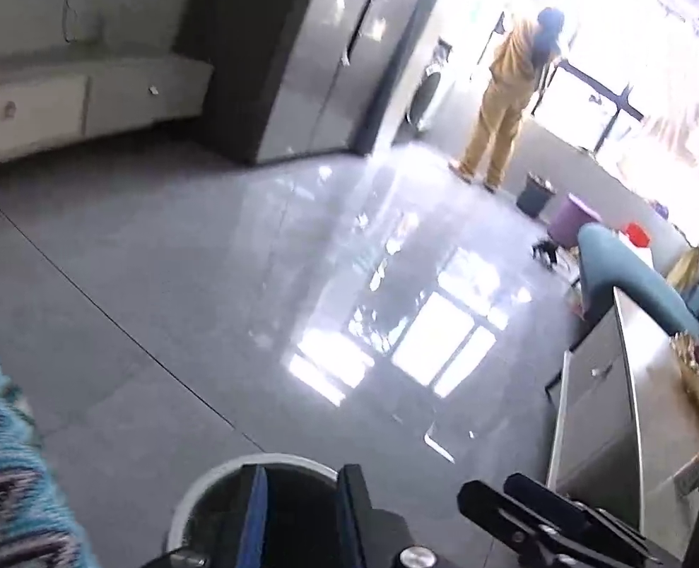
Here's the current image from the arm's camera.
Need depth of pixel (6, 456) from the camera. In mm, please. 161 millimeters.
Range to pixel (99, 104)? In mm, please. 1208 millimeters.
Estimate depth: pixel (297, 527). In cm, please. 48.9 centimeters.
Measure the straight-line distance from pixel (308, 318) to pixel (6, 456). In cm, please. 94.9 centimeters.
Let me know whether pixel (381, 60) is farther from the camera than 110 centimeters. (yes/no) Yes.
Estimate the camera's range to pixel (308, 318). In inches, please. 43.6 inches.
